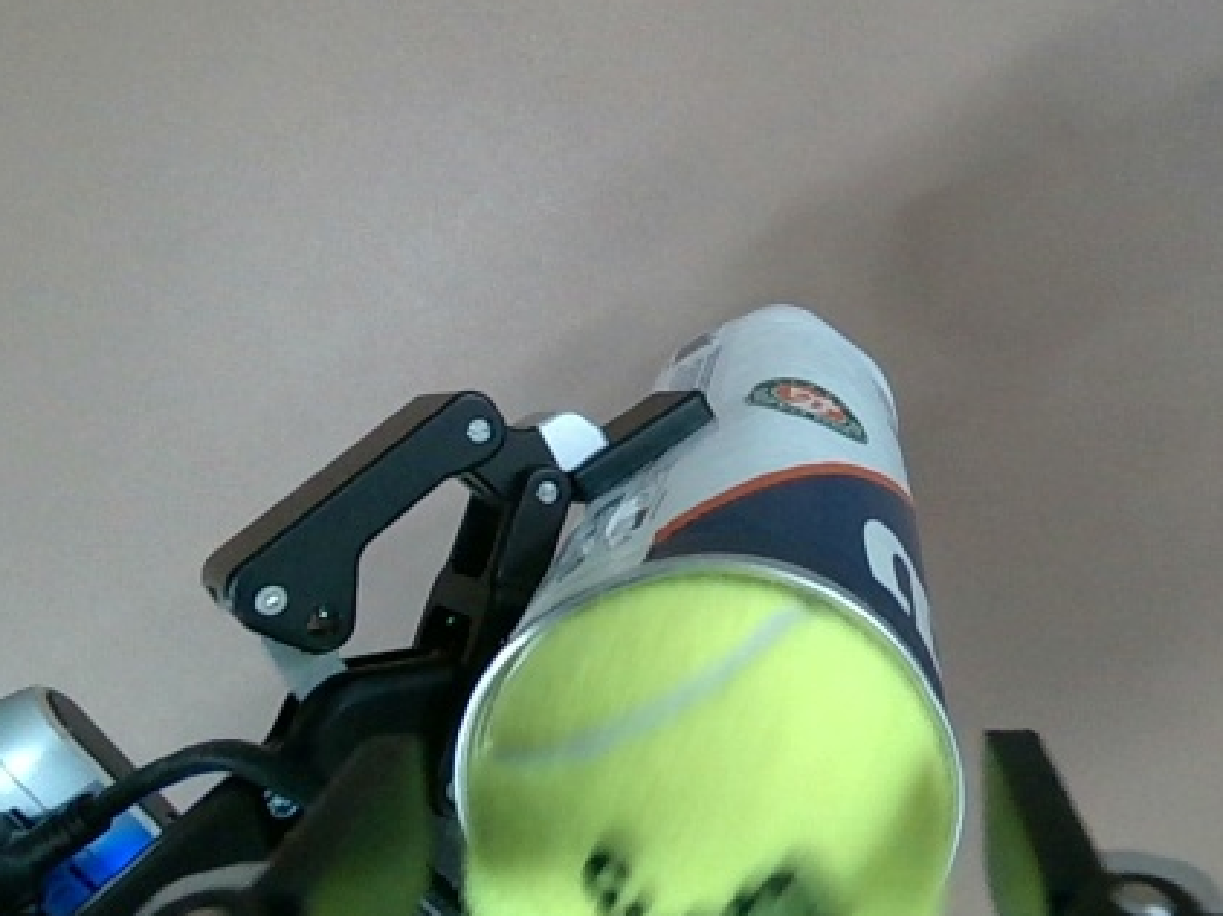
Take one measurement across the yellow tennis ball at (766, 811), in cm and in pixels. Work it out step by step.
Real span ≈ 6.5 cm
Edges: (465, 811), (957, 811)
Apparent span = 957 - 465 = 492 px
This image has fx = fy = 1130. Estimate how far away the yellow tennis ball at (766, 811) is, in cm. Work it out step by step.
Distance = focal length × real span / apparent span = 1130 × 6.5 / 492 = 14.9 cm
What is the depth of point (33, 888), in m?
0.21
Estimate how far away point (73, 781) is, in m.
0.22
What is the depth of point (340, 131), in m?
0.44
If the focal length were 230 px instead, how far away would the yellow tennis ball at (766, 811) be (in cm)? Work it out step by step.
Distance = focal length × real span / apparent span = 230 × 6.5 / 492 = 3.0 cm
